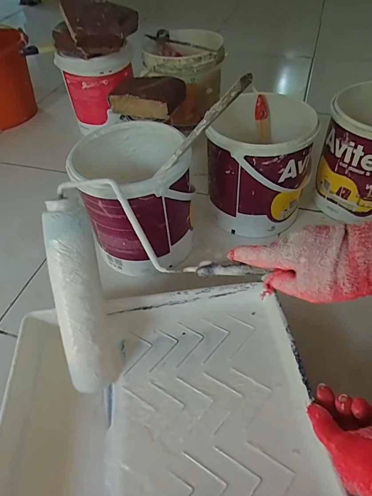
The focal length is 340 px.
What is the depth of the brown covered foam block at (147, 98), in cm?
71.8
